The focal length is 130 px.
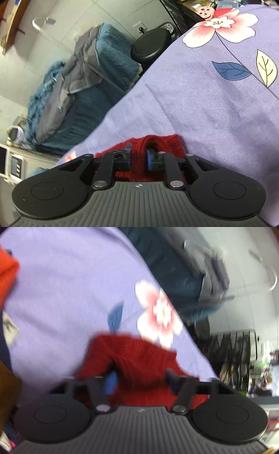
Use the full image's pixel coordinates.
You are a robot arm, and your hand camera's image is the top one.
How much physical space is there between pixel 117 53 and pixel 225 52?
0.65 meters

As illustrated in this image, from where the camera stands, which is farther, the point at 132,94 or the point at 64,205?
the point at 132,94

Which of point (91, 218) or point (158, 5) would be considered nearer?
point (91, 218)

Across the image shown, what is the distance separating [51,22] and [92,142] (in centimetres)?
100.2

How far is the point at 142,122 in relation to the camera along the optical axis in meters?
0.25

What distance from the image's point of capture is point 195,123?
177 millimetres

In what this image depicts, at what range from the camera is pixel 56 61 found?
3.920 feet

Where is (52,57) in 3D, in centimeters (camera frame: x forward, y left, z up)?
(113.1, 102.3, 67.3)

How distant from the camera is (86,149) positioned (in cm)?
38.7

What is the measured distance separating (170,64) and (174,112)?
99mm

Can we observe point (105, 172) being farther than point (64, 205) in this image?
Yes

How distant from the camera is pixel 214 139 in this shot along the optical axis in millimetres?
152

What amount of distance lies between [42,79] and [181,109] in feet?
6.34

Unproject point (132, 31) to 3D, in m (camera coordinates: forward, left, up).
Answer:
(1.051, 0.079, 0.802)

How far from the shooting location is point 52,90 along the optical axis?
1.18 metres

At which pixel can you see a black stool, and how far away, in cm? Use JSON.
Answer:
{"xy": [150, 45], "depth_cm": 79.3}

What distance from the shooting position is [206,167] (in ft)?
0.24

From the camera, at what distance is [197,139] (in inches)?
6.71
